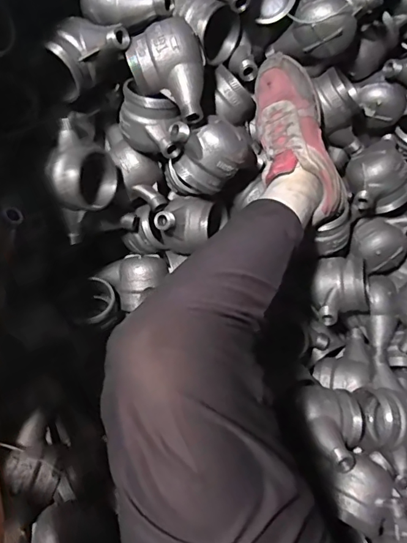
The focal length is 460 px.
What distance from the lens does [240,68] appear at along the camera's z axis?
1.986 ft

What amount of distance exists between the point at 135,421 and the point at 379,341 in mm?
494

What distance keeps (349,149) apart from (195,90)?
0.308 m

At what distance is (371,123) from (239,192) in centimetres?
24.8

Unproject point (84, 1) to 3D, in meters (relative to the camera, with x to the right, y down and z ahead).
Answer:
(-0.142, -0.322, 0.524)

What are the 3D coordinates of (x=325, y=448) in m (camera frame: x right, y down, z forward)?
(0.151, 0.218, 0.585)

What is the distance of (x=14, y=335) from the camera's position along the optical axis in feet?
2.074

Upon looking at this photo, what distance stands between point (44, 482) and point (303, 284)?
0.457m

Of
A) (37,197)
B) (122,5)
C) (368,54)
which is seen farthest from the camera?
(368,54)

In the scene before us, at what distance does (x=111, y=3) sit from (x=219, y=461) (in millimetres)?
500

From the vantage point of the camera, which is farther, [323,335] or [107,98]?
[323,335]

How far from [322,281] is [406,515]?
0.972 ft

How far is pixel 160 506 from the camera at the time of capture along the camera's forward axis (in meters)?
0.325

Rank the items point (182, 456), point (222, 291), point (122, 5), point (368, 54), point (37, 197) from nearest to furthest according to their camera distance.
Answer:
point (182, 456) → point (222, 291) → point (122, 5) → point (37, 197) → point (368, 54)

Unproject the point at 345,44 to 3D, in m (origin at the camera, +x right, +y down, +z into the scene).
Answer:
(0.188, -0.300, 0.595)

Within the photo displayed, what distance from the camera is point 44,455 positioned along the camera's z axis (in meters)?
0.601

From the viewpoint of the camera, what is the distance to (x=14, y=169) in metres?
0.573

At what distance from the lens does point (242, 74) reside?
60.5 centimetres

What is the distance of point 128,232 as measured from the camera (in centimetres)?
69.2

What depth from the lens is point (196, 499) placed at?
1.068 ft

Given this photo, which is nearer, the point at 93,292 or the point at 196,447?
the point at 196,447

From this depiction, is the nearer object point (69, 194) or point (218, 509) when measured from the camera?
point (218, 509)

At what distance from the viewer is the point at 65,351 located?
2.208 feet
